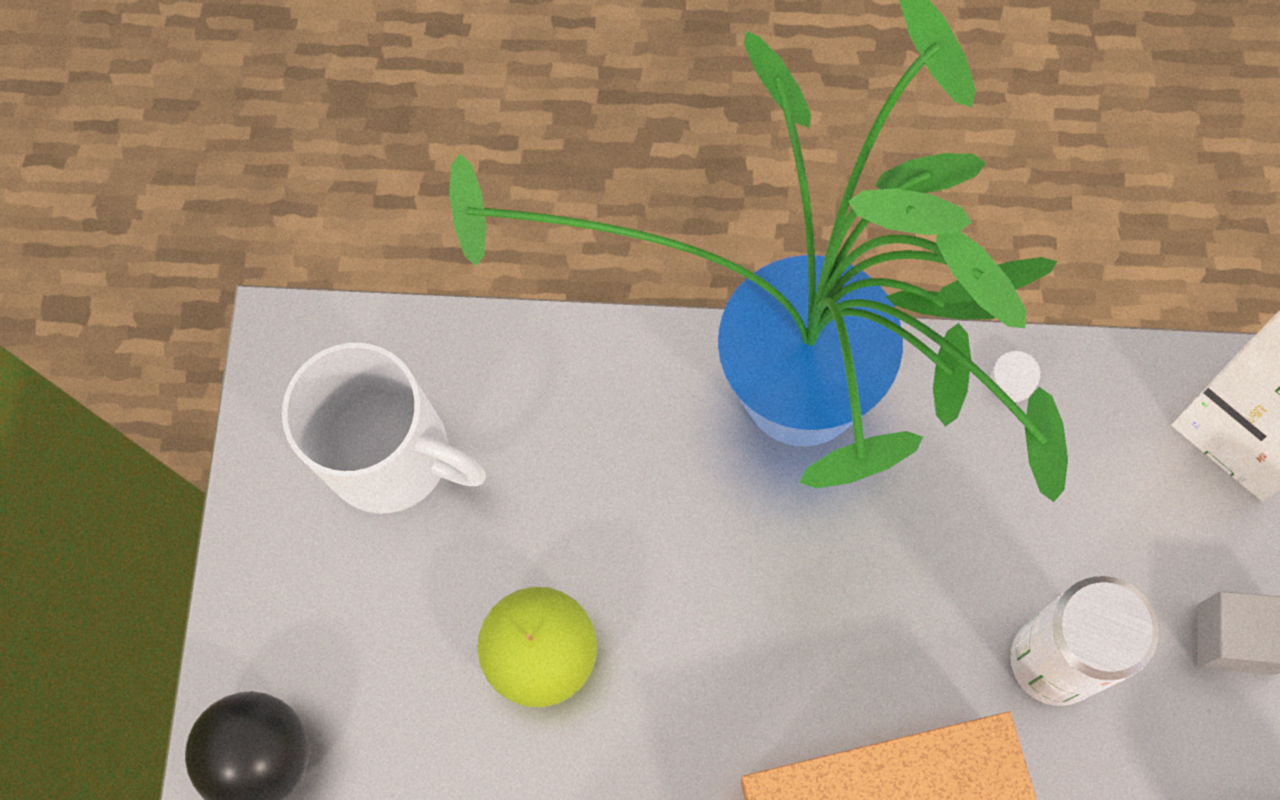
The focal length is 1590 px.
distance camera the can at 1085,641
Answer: 80.0cm
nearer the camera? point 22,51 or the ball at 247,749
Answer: The ball at 247,749
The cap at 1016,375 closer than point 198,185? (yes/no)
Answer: Yes
